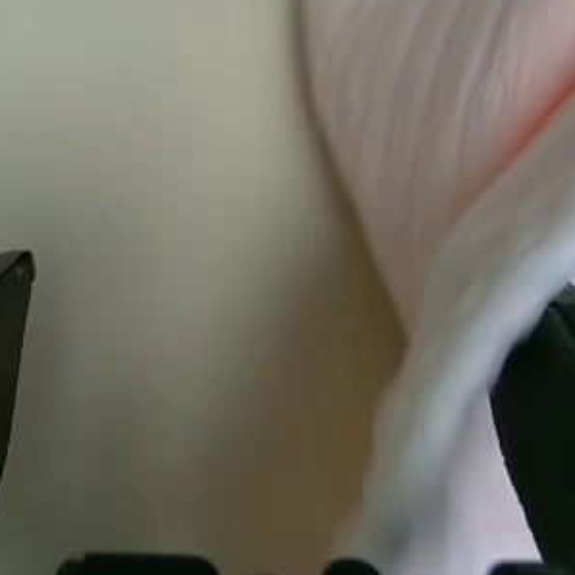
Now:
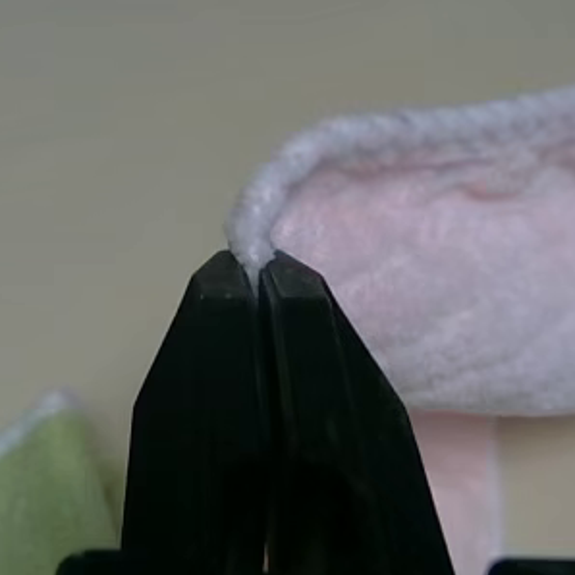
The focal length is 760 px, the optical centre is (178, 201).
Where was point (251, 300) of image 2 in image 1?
on the gripper
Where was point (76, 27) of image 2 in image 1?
out of view
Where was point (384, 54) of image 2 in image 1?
out of view
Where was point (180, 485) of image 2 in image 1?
on the gripper
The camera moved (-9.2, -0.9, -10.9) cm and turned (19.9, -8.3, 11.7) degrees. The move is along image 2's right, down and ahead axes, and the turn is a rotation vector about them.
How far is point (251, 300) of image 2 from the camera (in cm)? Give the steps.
Match in image 1: it moves with the camera, so can't triangulate
Estimated depth ≈ 10.7 cm
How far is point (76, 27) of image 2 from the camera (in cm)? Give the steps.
Match in image 1: out of view, so can't triangulate
Estimated depth ≈ 50.6 cm
